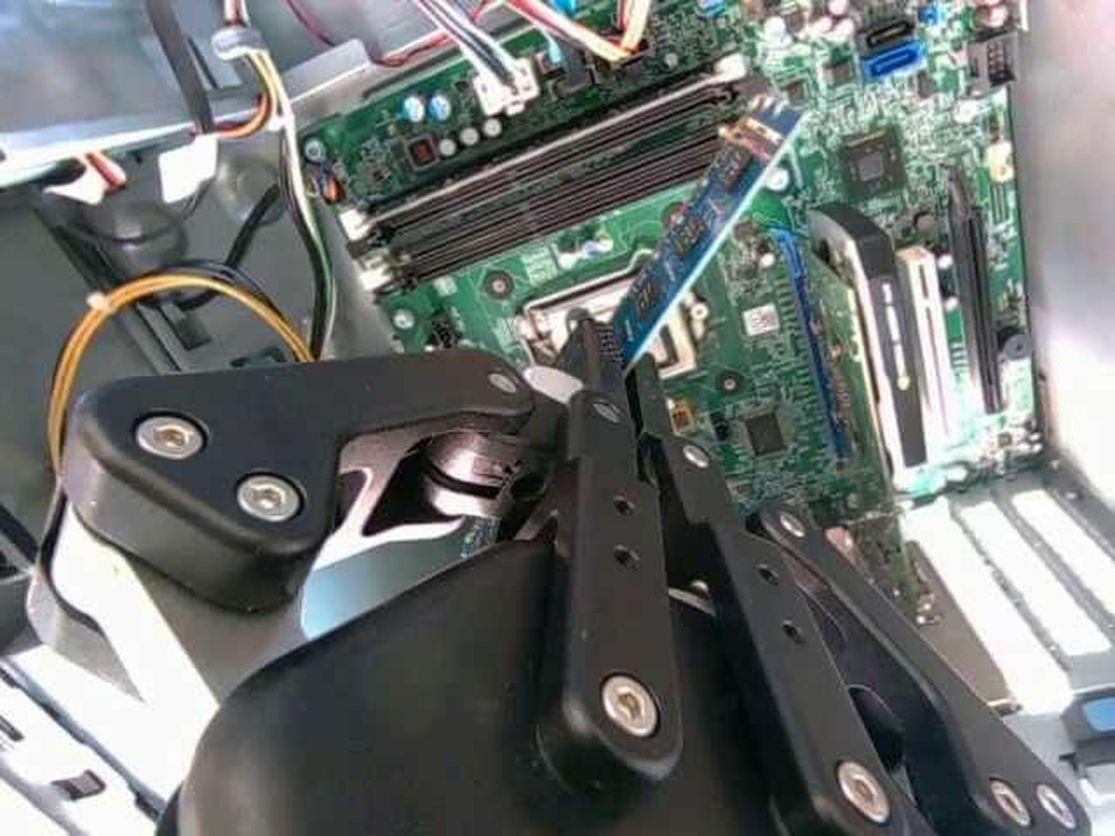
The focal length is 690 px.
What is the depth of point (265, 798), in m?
0.051
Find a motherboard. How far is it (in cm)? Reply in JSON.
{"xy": [842, 356], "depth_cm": 23.5}
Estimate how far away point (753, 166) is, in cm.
14.7
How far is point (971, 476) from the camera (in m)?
0.312
